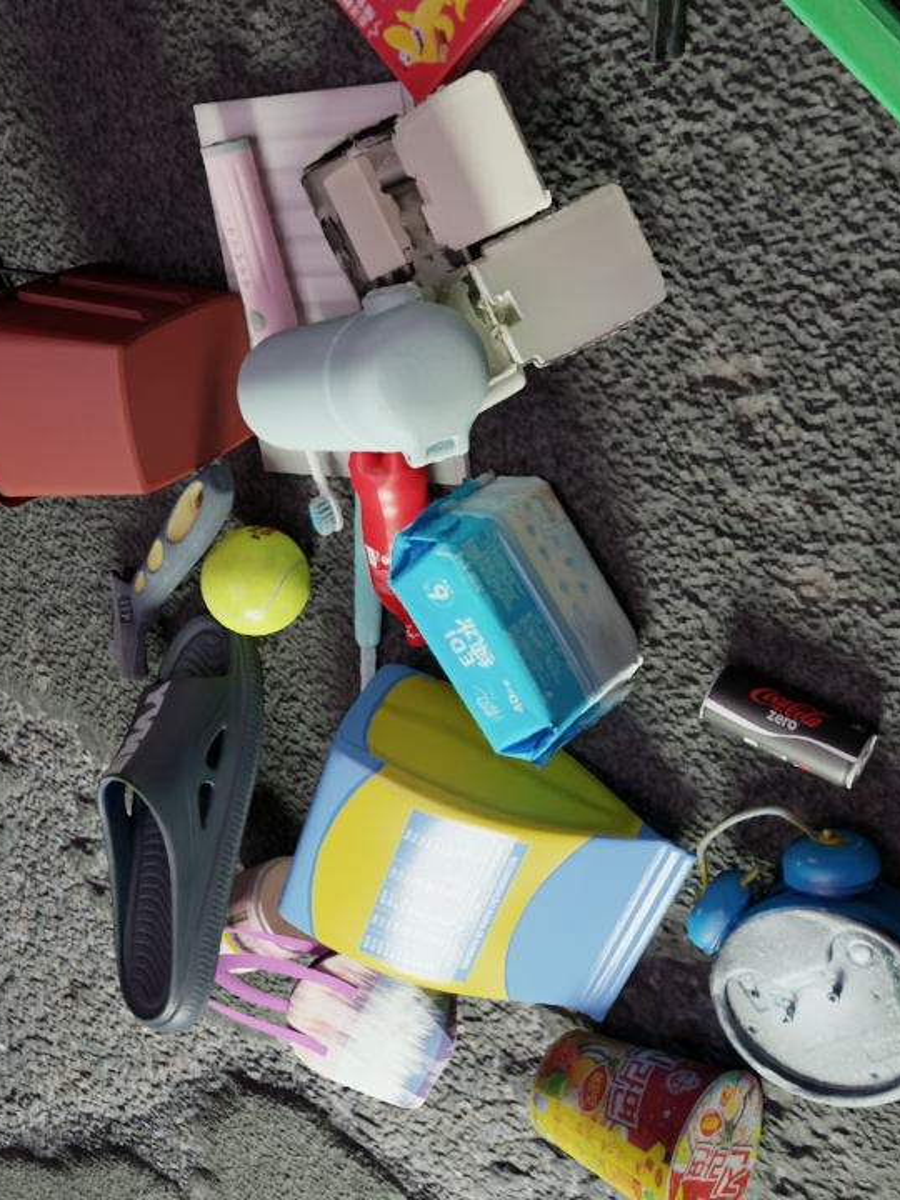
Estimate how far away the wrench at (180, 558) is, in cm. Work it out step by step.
Edge pixels: (223, 464), (116, 668)
Real size across the line of sight ≈ 14.2 cm
Size in the image = √((223 - 116)² + (668 - 464)²) = 230 px
Focal length ≈ 1530 px
Depth = focal length × real size / size in the image = 1530 × 14.2 / 230 = 94.5 cm
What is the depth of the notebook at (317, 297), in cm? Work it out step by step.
Edge pixels: (264, 97), (307, 475)
Real size across the line of sight ≈ 20.6 cm
Size in the image = √((307 - 264)² + (475 - 97)²) = 380 px
Depth = focal length × real size / size in the image = 1530 × 20.6 / 380 = 82.9 cm
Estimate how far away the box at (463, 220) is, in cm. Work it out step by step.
Edge pixels: (418, 104), (571, 354)
Real size across the line of sight ≈ 13.8 cm
Size in the image = √((571 - 418)² + (354 - 104)²) = 293 px
Depth = focal length × real size / size in the image = 1530 × 13.8 / 293 = 72.1 cm
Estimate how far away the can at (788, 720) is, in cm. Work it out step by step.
Edge pixels: (708, 690), (867, 764)
Real size across the line of sight ≈ 8.7 cm
Size in the image = √((867 - 708)² + (764 - 690)²) = 175 px
Depth = focal length × real size / size in the image = 1530 × 8.7 / 175 = 76.1 cm
